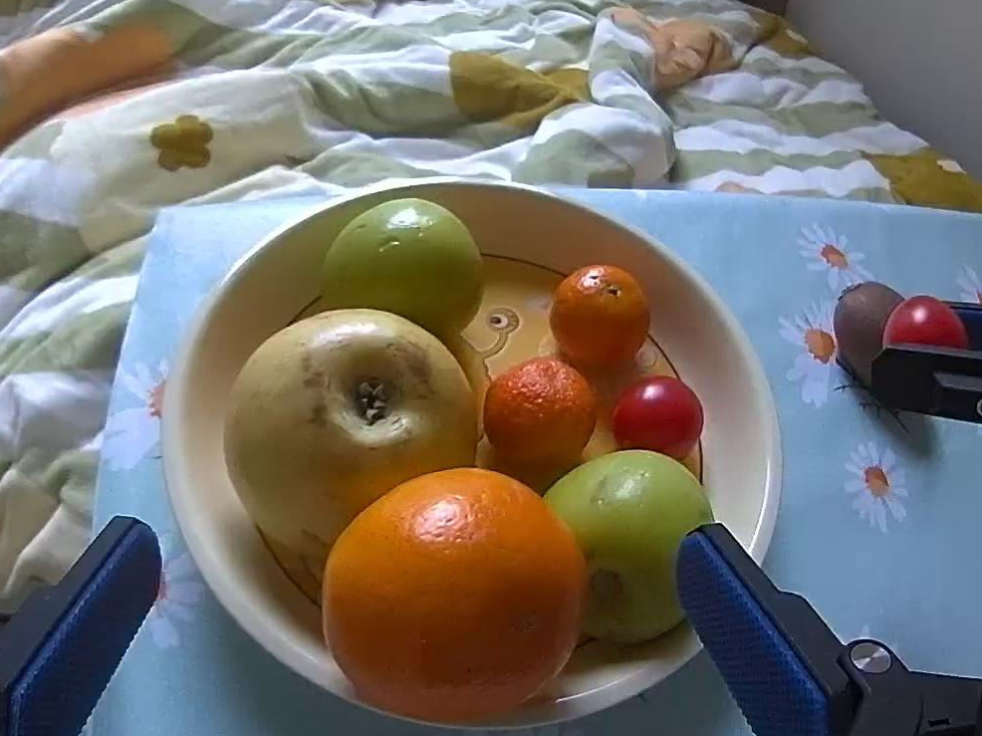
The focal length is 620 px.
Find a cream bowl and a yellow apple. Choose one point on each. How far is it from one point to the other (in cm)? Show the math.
Cream bowl: at (735, 347), depth ~ 20.1 cm
Yellow apple: at (350, 417), depth ~ 14.6 cm
Gap across the image ~ 13.1 cm
Depth gap = 20.1 - 14.6 = 5.5 cm
Total distance = sqrt(gap across the image**2 + depth gap**2) = sqrt(13.1**2 + 5.5**2) = 14.2 cm
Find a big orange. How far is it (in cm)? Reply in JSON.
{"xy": [454, 593], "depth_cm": 10.7}
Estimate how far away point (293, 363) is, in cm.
14.9
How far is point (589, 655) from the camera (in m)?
0.148
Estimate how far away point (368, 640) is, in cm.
10.8
